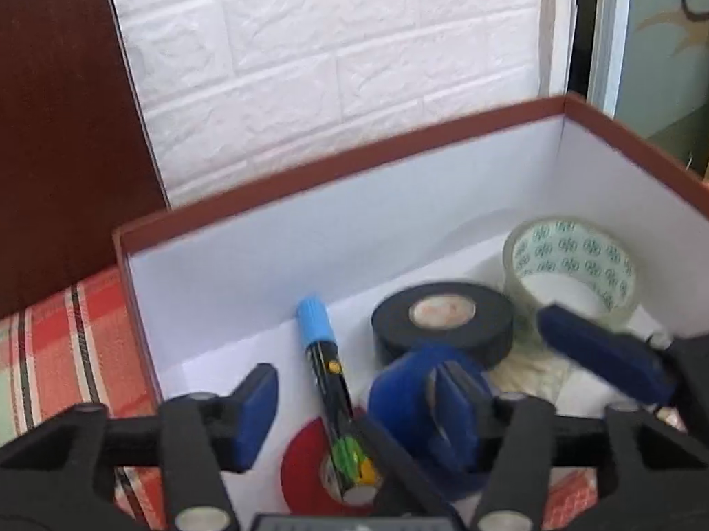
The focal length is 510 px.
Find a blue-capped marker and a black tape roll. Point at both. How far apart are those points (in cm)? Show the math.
Blue-capped marker: pixel (329, 372), depth ≈ 26.2 cm
Black tape roll: pixel (443, 321), depth ≈ 26.6 cm
Gap across the image ≈ 6.5 cm
Depth gap = 26.6 - 26.2 = 0.4 cm
Total distance = √(gap across the image² + depth gap²) = √(6.5² + 0.4²) = 6.5 cm
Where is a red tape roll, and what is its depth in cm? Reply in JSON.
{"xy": [302, 473], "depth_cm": 22.4}
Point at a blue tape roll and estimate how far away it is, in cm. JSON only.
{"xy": [401, 393], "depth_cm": 15.6}
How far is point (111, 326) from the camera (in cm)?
32.0
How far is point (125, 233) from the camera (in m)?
0.220
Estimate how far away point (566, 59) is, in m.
0.597
